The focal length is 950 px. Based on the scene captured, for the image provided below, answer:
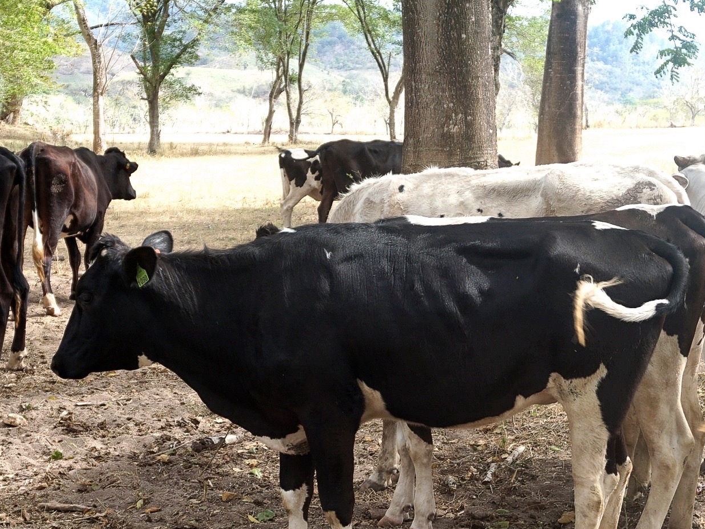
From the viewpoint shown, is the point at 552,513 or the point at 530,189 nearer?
the point at 552,513

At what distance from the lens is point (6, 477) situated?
5.84 metres

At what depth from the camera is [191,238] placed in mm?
15042

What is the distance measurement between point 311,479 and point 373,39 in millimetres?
42430

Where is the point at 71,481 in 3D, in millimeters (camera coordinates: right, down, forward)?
(-1753, 1350, 5815)

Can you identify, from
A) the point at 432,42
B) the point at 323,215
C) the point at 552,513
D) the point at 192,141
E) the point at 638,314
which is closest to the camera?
the point at 638,314

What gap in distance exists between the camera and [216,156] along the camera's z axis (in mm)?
38317

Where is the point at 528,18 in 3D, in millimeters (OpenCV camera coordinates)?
(8751, -12258, 48664)

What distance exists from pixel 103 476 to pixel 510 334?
3.04 meters

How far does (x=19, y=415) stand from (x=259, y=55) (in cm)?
4606

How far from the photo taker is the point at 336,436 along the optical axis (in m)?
4.20

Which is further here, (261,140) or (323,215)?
(261,140)

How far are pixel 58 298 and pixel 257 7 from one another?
36.2 m

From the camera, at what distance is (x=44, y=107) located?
149 feet

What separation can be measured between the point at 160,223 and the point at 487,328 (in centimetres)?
1369

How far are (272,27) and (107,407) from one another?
40.3m

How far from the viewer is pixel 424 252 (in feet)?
14.2

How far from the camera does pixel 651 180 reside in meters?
6.35

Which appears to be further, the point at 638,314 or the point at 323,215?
the point at 323,215

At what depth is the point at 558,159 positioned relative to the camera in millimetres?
16066

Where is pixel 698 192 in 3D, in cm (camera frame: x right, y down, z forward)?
(241, -50, 681)

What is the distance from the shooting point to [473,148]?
8.27 m

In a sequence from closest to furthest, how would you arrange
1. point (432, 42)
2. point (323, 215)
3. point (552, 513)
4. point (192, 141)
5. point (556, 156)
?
point (552, 513) < point (432, 42) < point (323, 215) < point (556, 156) < point (192, 141)
